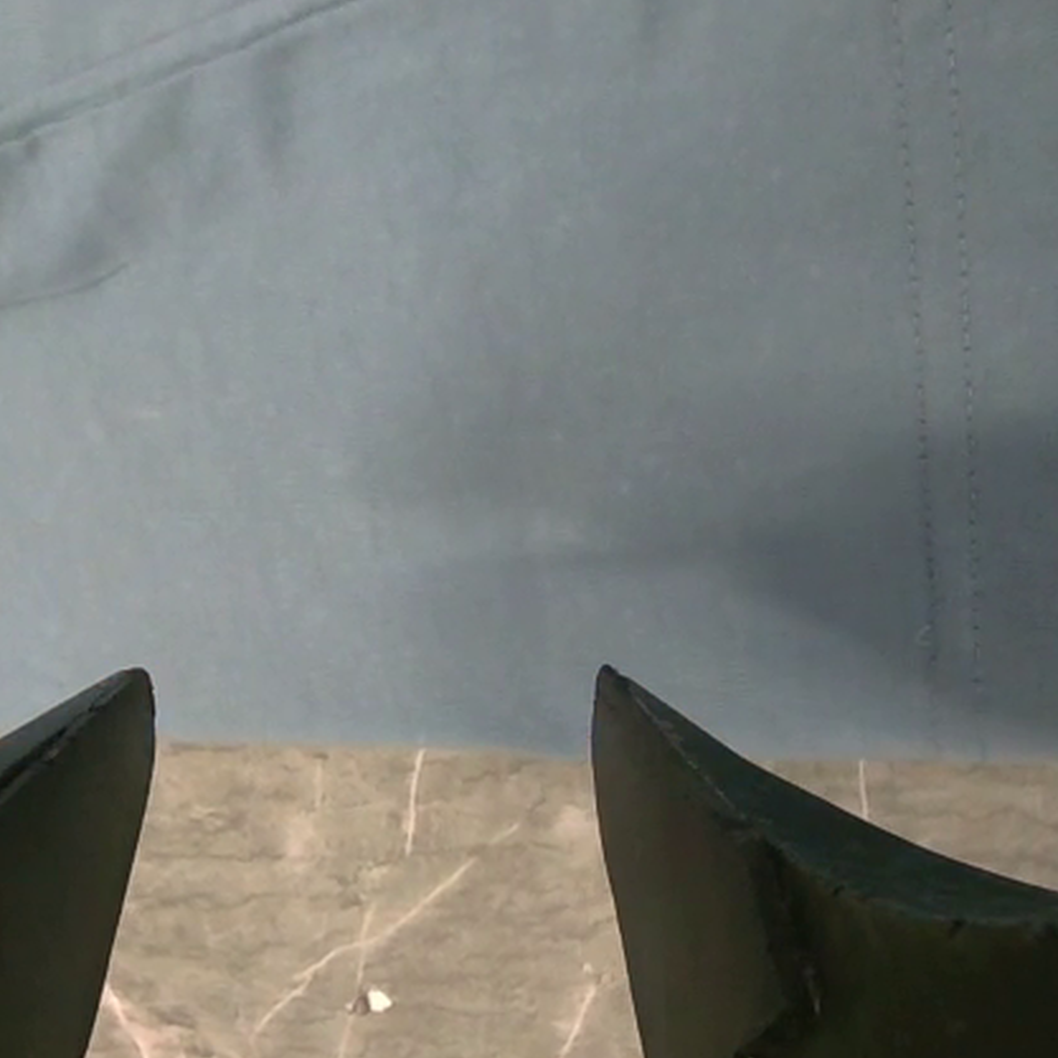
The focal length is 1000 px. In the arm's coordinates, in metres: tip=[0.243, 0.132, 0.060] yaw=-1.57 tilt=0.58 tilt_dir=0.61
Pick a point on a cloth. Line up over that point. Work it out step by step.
Cloth: pixel (364, 351)
Going straight down, the gripper lands at: (472, 570)
Error right in the image ≈ -0.022 m
Error up in the image ≈ 0.041 m
Image right, in the arm's axes = (cos(yaw), sin(yaw)) = (cos(-1.57), sin(-1.57)) = (0.001, -1.000)
Image up, in the arm's axes = (-sin(yaw), cos(yaw)) = (1.000, 0.001)
Move = error right × image right + error up × image up = -0.022 × (0.001, -1.000) + 0.041 × (1.000, 0.001) = (0.041, 0.022) m
New position = tip + move = (0.243, 0.132) + (0.041, 0.022) = (0.284, 0.154) m
Distance to move = √(0.041² + 0.022²) = 0.047 m
Lined up already (within 0.02 m)? 0.047 ≥ 0.02, so no
